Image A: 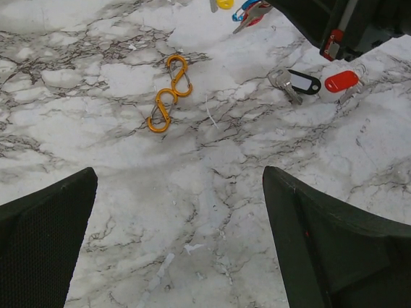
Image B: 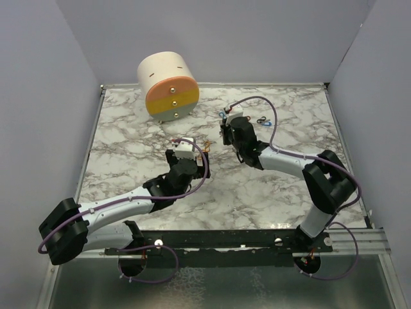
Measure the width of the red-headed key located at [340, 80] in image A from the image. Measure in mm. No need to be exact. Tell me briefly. Probably around 22 mm.
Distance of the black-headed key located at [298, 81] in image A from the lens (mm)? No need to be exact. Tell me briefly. That's 333 mm.
